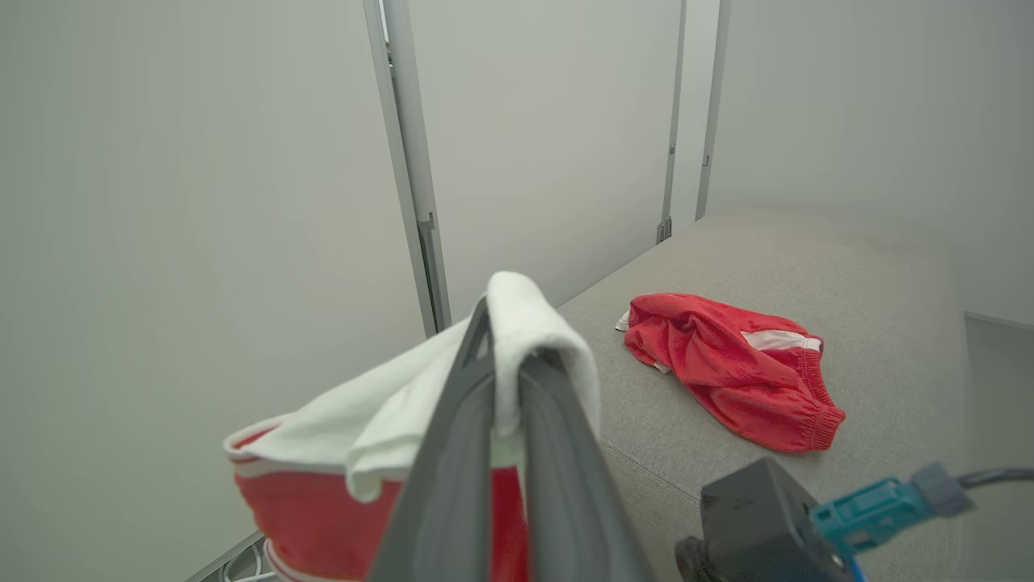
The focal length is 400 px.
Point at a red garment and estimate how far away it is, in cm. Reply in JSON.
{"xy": [727, 364], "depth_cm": 41.0}
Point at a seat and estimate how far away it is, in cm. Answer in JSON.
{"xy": [808, 274], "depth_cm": 70.3}
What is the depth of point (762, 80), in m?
1.228
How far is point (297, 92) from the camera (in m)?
0.542
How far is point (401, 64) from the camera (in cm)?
64.3
